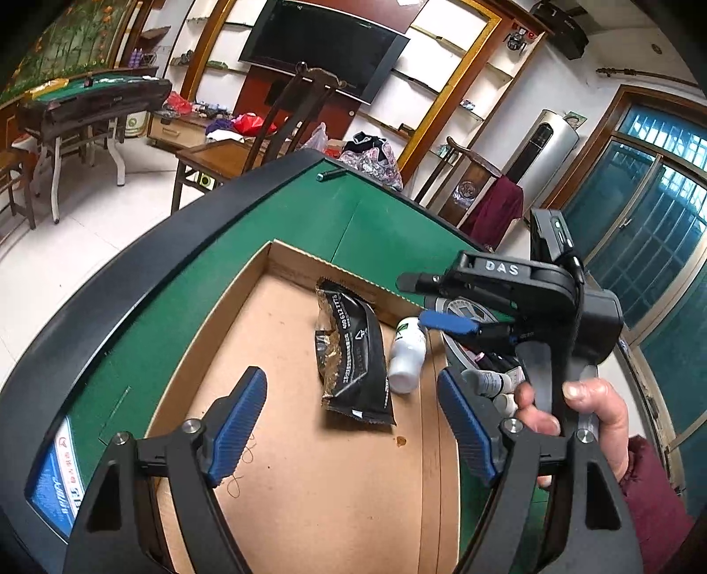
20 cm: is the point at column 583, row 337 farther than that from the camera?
No.
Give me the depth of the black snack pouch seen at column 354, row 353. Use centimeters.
20.1 cm.
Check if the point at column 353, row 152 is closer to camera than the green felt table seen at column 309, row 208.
No.
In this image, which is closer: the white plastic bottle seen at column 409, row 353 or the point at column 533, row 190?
The white plastic bottle seen at column 409, row 353.
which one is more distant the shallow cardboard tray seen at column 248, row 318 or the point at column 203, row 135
The point at column 203, row 135.
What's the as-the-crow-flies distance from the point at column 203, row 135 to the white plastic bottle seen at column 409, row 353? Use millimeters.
2272 mm.
